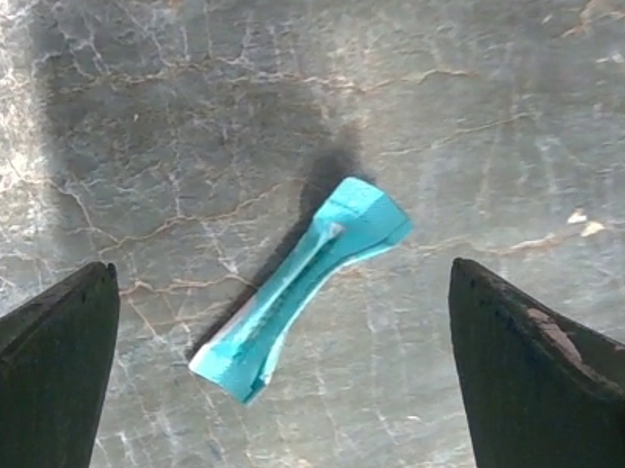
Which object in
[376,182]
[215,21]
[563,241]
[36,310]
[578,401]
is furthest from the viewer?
[563,241]

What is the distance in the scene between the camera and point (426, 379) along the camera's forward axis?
220mm

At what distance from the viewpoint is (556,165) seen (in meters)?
0.199

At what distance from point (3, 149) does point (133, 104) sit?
0.110 ft

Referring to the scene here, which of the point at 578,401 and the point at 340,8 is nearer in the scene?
the point at 578,401

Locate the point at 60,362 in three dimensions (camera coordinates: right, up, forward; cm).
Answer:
(-4.1, -2.1, 11.0)

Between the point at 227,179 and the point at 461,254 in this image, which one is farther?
the point at 461,254

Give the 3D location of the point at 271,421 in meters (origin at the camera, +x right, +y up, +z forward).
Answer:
(-0.013, -0.058, 0.214)

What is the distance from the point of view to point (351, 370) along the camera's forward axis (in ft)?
0.697

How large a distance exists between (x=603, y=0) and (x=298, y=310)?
0.118 m

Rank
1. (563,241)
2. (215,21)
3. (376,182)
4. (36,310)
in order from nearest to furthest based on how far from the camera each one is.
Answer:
(36,310) → (215,21) → (376,182) → (563,241)

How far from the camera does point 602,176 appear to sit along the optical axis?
203 millimetres

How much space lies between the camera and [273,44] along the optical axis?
0.546ft

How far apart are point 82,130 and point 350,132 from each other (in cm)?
6.9

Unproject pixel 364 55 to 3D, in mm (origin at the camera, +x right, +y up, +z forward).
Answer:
(13, 46, 173)

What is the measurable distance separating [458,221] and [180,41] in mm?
94

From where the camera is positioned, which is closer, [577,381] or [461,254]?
[577,381]

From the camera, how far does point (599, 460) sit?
80 millimetres

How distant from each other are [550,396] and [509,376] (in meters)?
0.017

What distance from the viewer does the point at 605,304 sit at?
0.224 metres

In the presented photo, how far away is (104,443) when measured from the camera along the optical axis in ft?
0.670

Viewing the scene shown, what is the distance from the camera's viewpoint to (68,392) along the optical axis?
11.4 centimetres

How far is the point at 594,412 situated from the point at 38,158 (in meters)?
0.138
